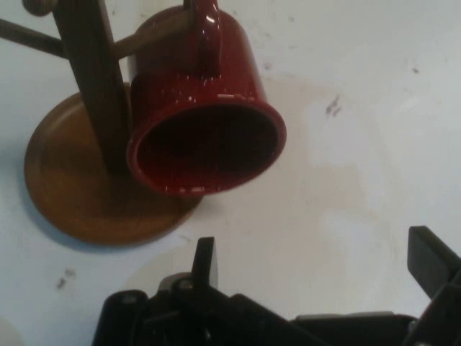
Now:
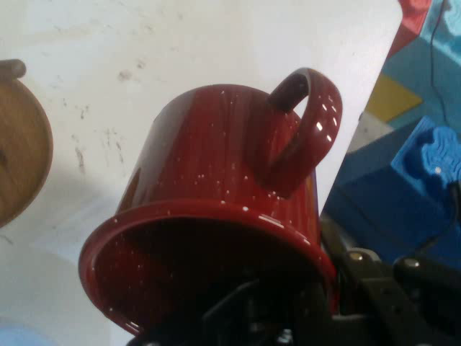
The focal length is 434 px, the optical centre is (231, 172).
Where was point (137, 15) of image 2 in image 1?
[253, 27]
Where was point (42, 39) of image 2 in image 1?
hidden
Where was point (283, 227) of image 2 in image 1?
moved
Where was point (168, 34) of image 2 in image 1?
[286, 37]
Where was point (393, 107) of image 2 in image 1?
out of view
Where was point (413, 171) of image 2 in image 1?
out of view
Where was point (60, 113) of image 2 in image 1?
hidden
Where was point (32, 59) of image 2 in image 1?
hidden
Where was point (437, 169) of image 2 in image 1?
out of view
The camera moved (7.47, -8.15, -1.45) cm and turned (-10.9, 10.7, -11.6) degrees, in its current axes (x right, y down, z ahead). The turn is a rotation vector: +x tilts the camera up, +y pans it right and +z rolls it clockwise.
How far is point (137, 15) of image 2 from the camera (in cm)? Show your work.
In image 1: (253, 27)
Lens distortion: small
Without the rotation = (253, 27) rotated by (10.9, -10.7, 11.6) degrees = (211, -72)
Parallax in y = -72 - 15 = -87 px
Pixels from centre = -72 - 172 = -244 px
Depth = (focal length · move down - pixels from centre · move ahead) / parallax = (434 · (-8.15) - (-244) · (-1.45)) / (-87) = (-3537.1 - 353.8) / (-87) = -3890.9 / (-87) = 44.7 cm
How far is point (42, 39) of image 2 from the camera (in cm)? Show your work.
In image 1: hidden, so can't triangulate
Depth by eye ≈ 40.3 cm
